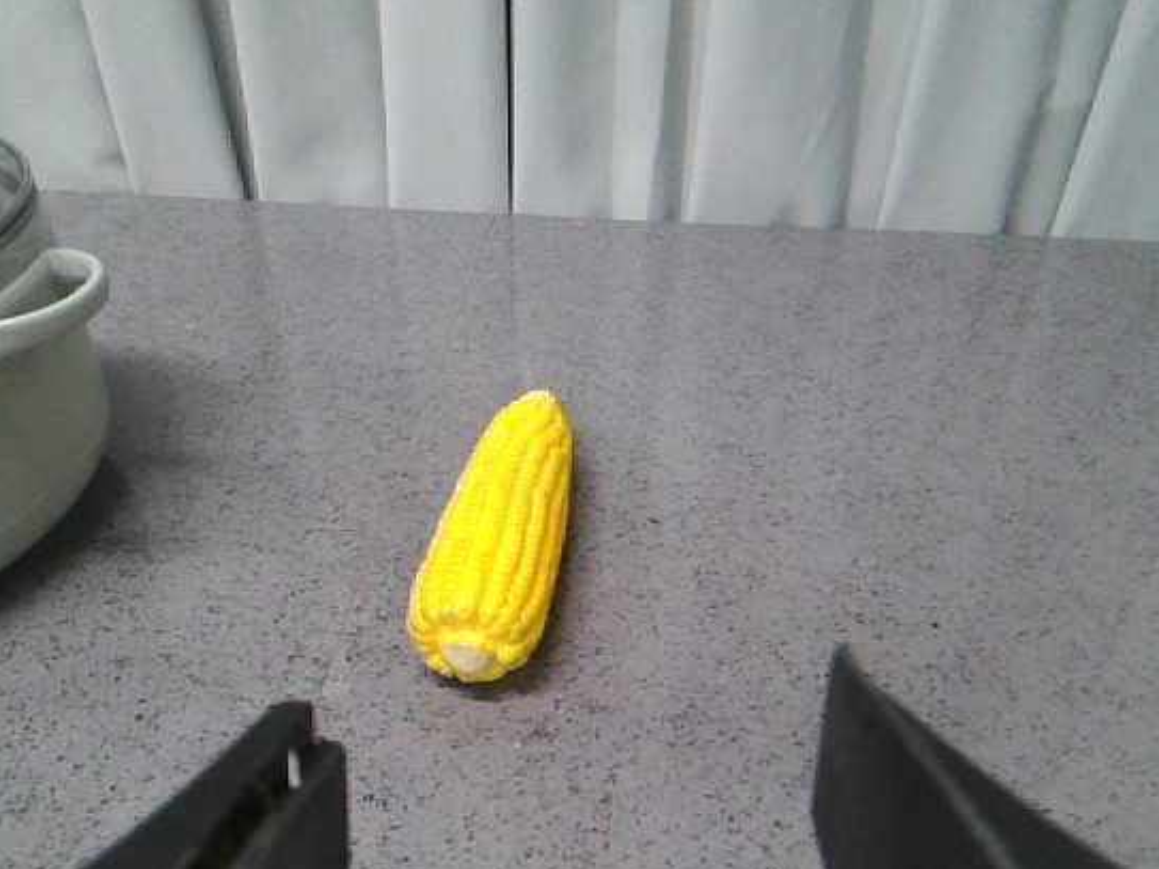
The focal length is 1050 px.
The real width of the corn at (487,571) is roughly 1.9 in.
